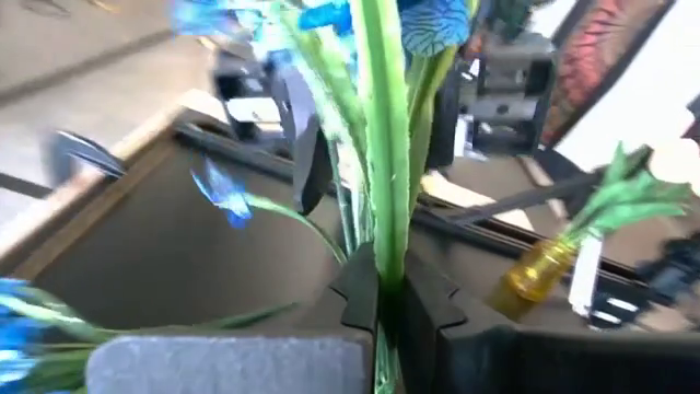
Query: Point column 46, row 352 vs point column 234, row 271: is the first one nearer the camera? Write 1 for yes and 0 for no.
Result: 1
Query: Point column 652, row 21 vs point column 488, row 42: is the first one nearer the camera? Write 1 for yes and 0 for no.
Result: 0
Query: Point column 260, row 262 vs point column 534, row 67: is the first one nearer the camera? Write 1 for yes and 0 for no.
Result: 0
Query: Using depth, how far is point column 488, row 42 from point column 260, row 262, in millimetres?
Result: 364
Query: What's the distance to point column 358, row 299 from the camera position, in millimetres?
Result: 69
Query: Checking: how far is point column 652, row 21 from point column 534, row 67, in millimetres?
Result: 3343
